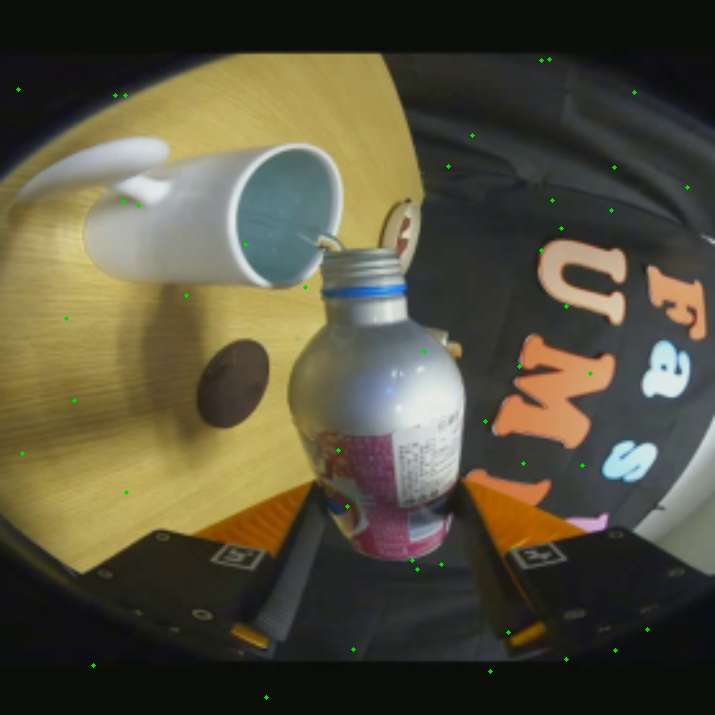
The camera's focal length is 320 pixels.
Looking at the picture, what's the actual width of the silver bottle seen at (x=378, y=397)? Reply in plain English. I'd put it at 0.063 metres.
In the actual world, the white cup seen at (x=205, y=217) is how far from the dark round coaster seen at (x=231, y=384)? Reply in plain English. 0.214 metres or so.
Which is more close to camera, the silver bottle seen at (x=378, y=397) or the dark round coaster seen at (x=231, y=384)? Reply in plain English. Closer: the silver bottle
